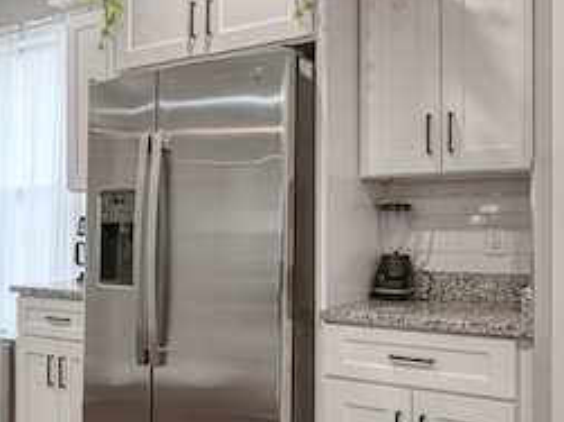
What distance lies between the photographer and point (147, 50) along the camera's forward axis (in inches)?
112

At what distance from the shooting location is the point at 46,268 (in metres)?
3.97

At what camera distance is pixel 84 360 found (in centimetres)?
281

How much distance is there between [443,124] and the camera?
252 centimetres

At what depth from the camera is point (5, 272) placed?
13.5 feet

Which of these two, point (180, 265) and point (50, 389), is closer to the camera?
point (180, 265)

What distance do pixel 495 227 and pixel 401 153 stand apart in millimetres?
493

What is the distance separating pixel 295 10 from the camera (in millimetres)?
2447

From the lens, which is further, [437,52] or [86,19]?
[86,19]

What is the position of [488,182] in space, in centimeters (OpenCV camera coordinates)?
(80, -11, 274)

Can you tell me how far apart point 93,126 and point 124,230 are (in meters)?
0.47

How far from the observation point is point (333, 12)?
2.48m

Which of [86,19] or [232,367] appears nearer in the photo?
[232,367]

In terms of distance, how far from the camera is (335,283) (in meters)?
2.47

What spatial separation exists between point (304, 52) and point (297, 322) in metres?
0.98

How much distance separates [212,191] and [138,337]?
0.63 metres

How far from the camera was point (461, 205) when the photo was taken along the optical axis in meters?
2.78

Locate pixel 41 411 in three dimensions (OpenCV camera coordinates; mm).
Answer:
(-1180, 984, 3207)

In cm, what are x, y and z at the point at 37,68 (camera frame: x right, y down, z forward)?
(-150, -86, 408)

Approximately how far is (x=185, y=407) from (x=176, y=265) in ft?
1.72

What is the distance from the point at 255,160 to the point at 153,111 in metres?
0.51
